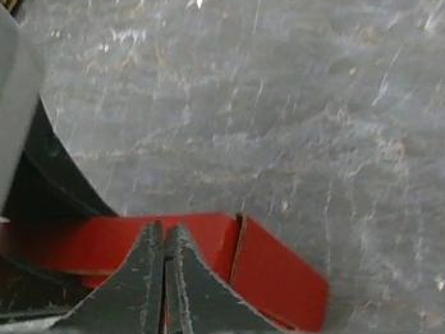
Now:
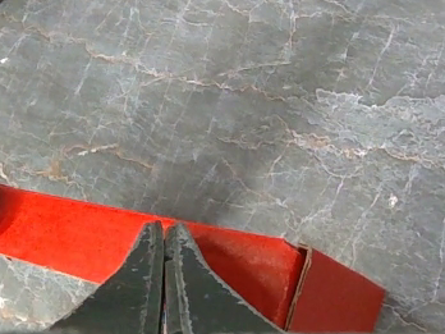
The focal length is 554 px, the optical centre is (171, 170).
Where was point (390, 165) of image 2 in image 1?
[278, 179]
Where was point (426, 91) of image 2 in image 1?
[294, 118]
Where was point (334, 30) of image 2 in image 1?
[219, 90]
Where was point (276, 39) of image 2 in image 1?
[176, 106]
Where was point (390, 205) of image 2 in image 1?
[283, 209]
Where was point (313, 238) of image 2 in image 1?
hidden
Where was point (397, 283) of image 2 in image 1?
hidden
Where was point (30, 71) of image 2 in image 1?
out of view
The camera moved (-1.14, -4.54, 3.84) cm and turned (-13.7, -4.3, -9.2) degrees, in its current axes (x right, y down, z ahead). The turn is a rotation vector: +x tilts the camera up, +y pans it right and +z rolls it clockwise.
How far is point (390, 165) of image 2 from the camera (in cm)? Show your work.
Same point in image 1: (278, 179)
Lens distortion: small
Without the rotation = (278, 179) rotated by (13.7, 4.3, 9.2) degrees = (333, 65)
Parallax in y = 65 − 165 = -100 px
Pixels from centre = 65 − 170 = -105 px
Depth = (focal length × move down − pixels from centre × move ahead) / parallax = (554 × (-4.54) − (-105) × 3.84) / (-100) = (-2515.16 − (-403.2)) / (-100) = -2111.96 / (-100) = 21.1 cm
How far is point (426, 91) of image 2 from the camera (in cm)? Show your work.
Same point in image 1: (294, 118)
Lens distortion: small
Without the rotation = (294, 118) rotated by (13.7, 4.3, 9.2) degrees = (364, 2)
Parallax in y = 2 − 91 = -89 px
Pixels from centre = 2 − 170 = -168 px
Depth = (focal length × move down − pixels from centre × move ahead) / parallax = (554 × (-4.54) − (-168) × 3.84) / (-89) = (-2515.16 − (-645.12)) / (-89) = -1870.04 / (-89) = 21.0 cm
